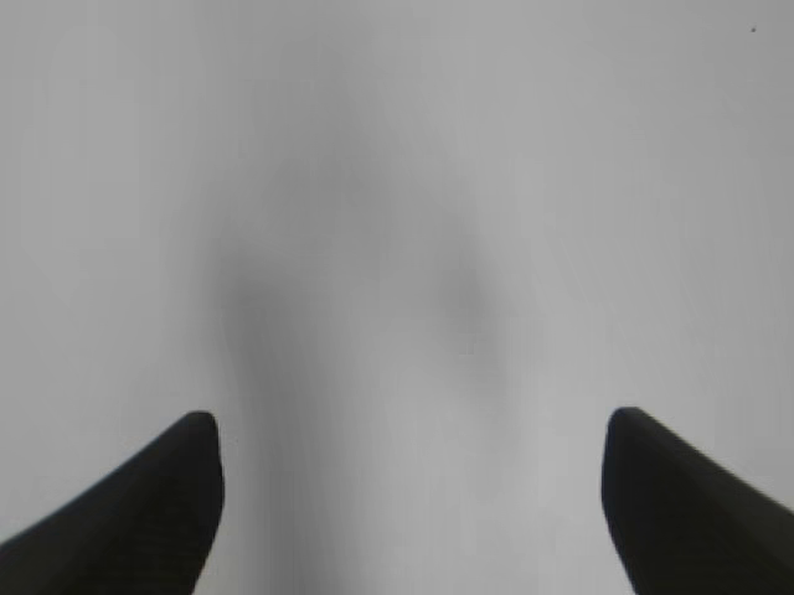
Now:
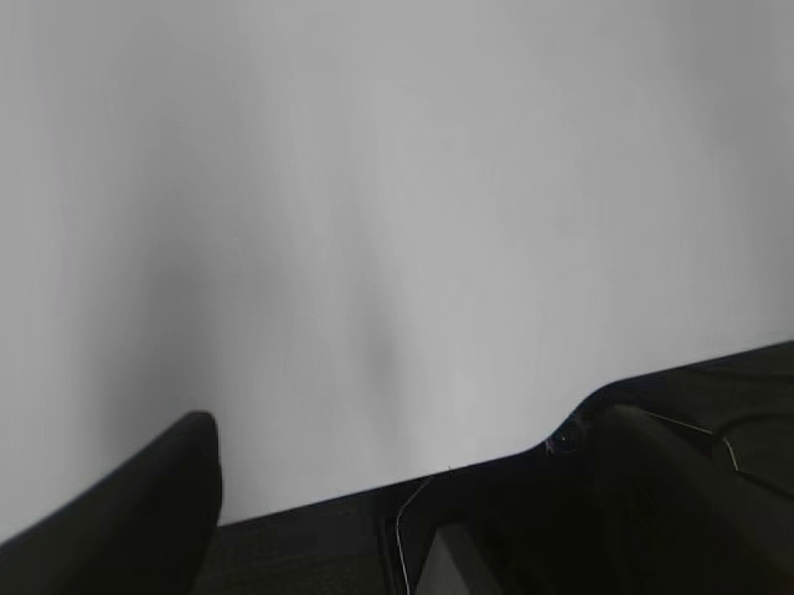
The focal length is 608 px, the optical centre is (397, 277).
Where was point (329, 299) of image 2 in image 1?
out of view
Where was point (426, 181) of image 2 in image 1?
out of view
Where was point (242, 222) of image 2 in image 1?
out of view
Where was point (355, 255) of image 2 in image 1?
out of view
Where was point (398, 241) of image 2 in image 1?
out of view
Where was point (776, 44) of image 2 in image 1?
out of view
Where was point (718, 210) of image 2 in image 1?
out of view
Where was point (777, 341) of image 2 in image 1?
out of view
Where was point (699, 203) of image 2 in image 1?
out of view
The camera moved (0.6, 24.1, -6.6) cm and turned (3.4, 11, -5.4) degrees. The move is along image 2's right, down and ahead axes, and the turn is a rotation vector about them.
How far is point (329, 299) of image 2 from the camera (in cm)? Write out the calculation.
In image 1: out of view, so can't triangulate
Depth by eye: about 31.3 cm
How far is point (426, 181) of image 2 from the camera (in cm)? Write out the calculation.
In image 1: out of view, so can't triangulate
Depth by eye: about 32.4 cm
